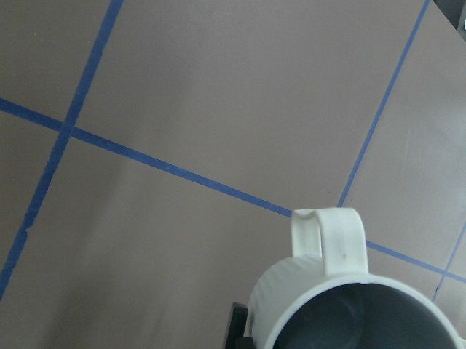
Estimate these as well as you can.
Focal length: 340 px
(1) Please tell me the depth of the handle at (x=330, y=234) as seen from the camera.
Solution: 0.159 m
(2) What would you say the width of the handle at (x=330, y=234) is?
Solution: 0.031 m
